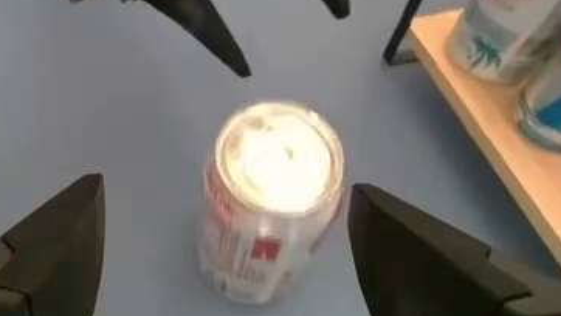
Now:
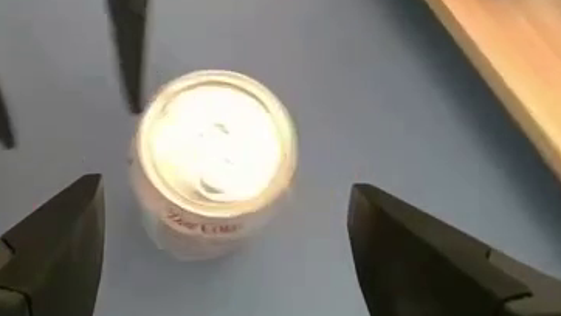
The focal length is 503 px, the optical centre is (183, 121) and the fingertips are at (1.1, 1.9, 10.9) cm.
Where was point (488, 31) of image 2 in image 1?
[537, 179]
